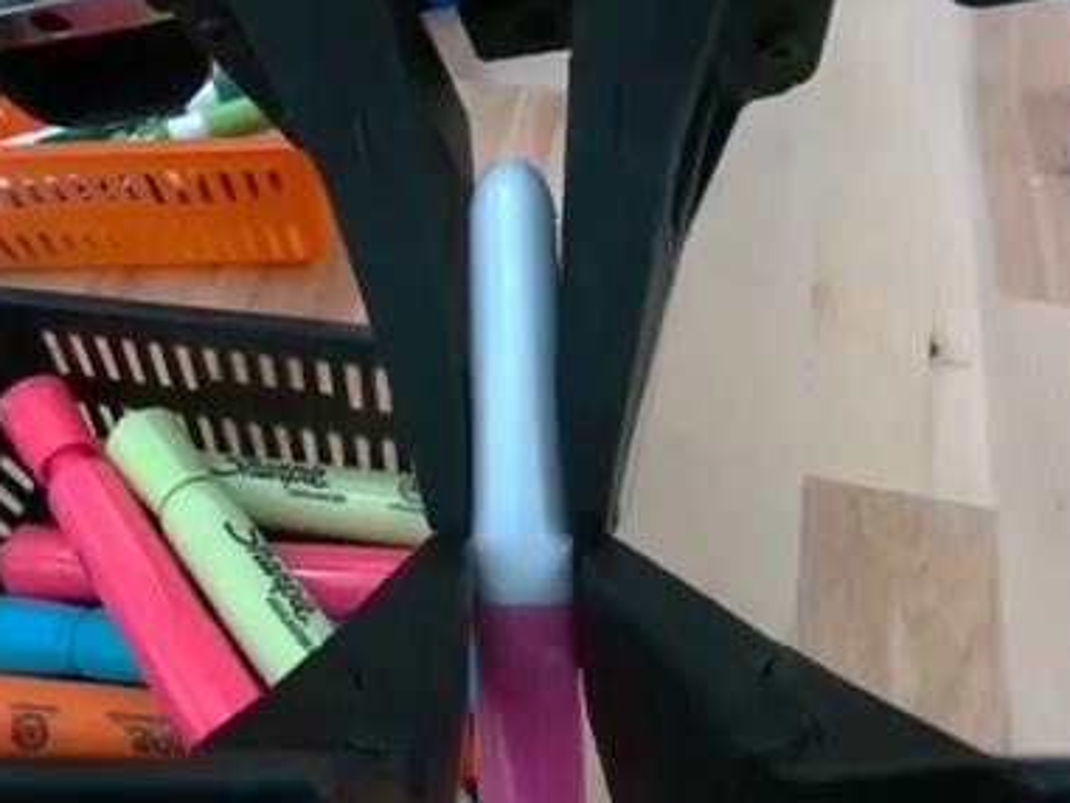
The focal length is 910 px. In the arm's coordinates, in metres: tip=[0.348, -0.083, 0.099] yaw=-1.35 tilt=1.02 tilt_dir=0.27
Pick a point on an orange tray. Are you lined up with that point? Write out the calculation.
Orange tray: at (209, 200)
Where the gripper would land if it went straight down: (527, 577)
Gap right in the picture ~ -0.082 m
Gap up in the picture ~ 0.156 m
Picture right, in the arm's axes = (cos(yaw), sin(yaw)) = (cos(-1.35), sin(-1.35)) = (0.219, -0.976)
Picture up, in the arm's axes = (-sin(yaw), cos(yaw)) = (0.976, 0.219)
Move = gap right * picture right + gap up * picture up = -0.082 * (0.219, -0.976) + 0.156 * (0.976, 0.219) = (0.134, 0.114) m
New position = tip + move = (0.348, -0.083) + (0.134, 0.114) = (0.482, 0.031) m
Distance to move = sqrt(0.134**2 + 0.114**2) = 0.176 m
Lined up (within 0.02 m)? 0.176 >= 0.02, so no
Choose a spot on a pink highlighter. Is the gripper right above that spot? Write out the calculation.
Pink highlighter: at (203, 686)
Where the gripper would land if it went straight down: (527, 577)
Gap right in the picture ~ -0.062 m
Gap up in the picture ~ 0.016 m (measured parallel to the ground, though from here the point appears below the landing spot)
Picture right, in the arm's axes = (cos(yaw), sin(yaw)) = (cos(-1.35), sin(-1.35)) = (0.219, -0.976)
Picture up, in the arm's axes = (-sin(yaw), cos(yaw)) = (0.976, 0.219)
Move = gap right * picture right + gap up * picture up = -0.062 * (0.219, -0.976) + 0.016 * (0.976, 0.219) = (0.002, 0.064) m
New position = tip + move = (0.348, -0.083) + (0.002, 0.064) = (0.350, -0.019) m
Distance to move = sqrt(0.002**2 + 0.064**2) = 0.064 m
Lined up (within 0.02 m)? 0.064 >= 0.02, so no
